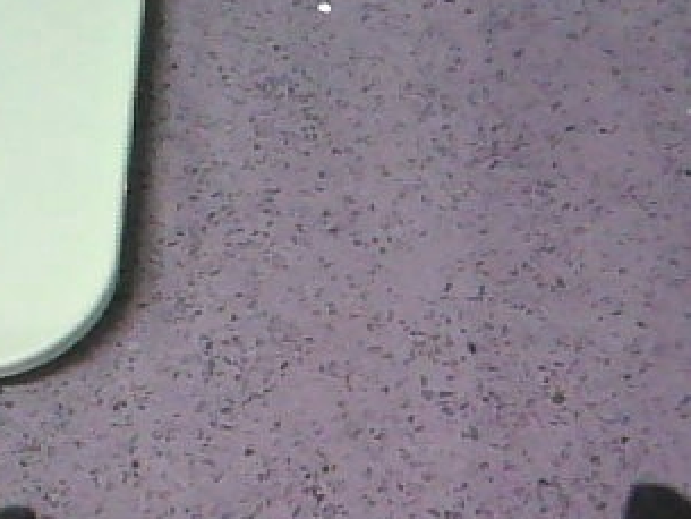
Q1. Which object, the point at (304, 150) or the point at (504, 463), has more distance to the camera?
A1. The point at (304, 150)

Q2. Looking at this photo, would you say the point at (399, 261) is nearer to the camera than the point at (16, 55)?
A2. Yep

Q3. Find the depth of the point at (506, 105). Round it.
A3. 14 inches

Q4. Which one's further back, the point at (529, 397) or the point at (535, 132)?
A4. The point at (535, 132)

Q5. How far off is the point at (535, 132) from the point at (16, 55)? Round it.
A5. 7 inches

